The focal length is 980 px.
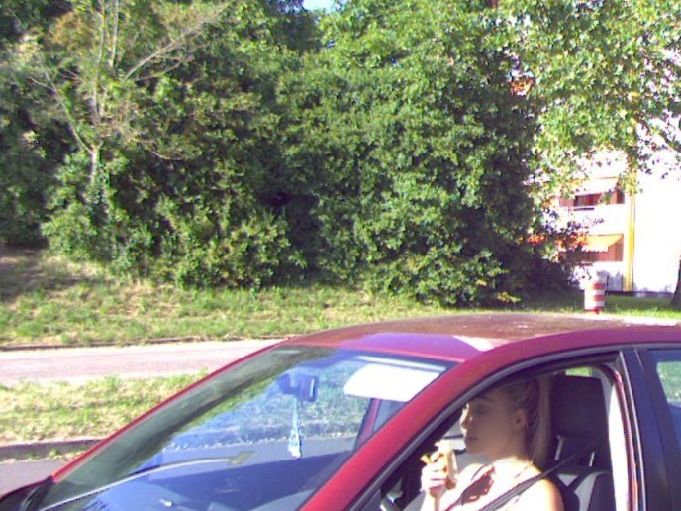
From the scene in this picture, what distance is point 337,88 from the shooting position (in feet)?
77.4

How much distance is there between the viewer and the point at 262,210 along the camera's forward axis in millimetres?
21800

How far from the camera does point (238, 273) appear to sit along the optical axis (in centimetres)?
2089

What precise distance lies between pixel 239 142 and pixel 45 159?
381 centimetres

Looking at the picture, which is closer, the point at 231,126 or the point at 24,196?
the point at 24,196

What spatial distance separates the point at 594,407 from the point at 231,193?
18575 mm

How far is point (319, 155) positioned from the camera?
2270 cm

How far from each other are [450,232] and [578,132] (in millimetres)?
3834

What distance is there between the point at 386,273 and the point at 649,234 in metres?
27.8

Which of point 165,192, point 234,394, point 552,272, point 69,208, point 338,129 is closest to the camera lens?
point 234,394

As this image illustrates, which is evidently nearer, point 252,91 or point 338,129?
point 252,91

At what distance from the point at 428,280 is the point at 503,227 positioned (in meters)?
2.75

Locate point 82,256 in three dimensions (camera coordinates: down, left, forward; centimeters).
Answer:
(4, 491, 2036)

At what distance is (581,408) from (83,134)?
17.9m

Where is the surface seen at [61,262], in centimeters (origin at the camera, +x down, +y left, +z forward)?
(16, 522, 2008)

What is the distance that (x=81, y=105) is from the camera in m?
22.1

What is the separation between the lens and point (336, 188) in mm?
22904

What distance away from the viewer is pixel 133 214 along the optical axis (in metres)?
20.6

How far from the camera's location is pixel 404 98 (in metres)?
23.6

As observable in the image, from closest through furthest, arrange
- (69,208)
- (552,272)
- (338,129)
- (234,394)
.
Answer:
(234,394), (69,208), (338,129), (552,272)

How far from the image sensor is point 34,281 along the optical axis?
19.1 m

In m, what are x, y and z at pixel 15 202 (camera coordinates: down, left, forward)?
(-0.97, 6.26, 20.84)

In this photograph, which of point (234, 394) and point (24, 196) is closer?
point (234, 394)
